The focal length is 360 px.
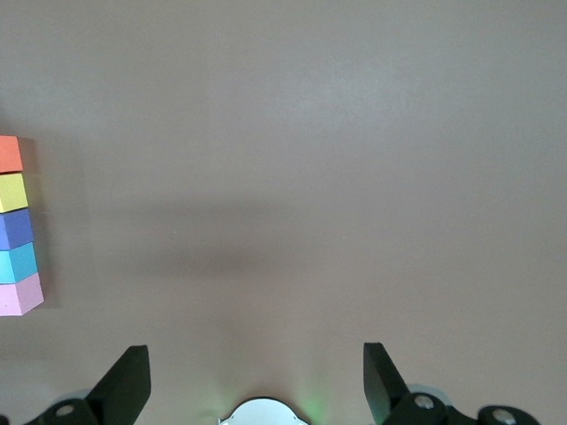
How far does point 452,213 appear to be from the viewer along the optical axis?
2.129 ft

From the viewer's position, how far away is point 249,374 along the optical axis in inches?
28.25

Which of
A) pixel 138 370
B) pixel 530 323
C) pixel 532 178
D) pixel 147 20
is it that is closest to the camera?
pixel 138 370

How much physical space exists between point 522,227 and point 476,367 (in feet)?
0.95

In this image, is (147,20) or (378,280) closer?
(147,20)

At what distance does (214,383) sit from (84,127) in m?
0.54

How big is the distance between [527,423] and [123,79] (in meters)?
0.68

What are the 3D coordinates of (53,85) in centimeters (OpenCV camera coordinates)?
(-39.3, -21.6, 61.4)

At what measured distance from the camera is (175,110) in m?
0.62

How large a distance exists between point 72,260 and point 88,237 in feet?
0.19

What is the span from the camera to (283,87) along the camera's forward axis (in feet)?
2.01

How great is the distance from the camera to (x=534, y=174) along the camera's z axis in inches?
24.95

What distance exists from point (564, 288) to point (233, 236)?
624 millimetres

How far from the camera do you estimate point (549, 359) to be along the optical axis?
2.305 ft

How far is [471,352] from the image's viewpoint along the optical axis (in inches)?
27.63

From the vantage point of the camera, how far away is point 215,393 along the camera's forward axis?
727 millimetres

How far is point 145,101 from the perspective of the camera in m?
0.62

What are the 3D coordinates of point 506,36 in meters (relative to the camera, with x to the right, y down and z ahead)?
(0.362, -0.287, 0.592)

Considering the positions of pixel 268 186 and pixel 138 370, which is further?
pixel 268 186

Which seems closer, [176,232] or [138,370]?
[138,370]

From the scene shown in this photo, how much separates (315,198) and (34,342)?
2.057 feet

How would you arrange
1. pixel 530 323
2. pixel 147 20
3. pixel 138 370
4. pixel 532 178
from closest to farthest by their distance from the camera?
pixel 138 370, pixel 147 20, pixel 532 178, pixel 530 323

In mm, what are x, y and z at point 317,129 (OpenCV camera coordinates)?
(58, -143, 624)
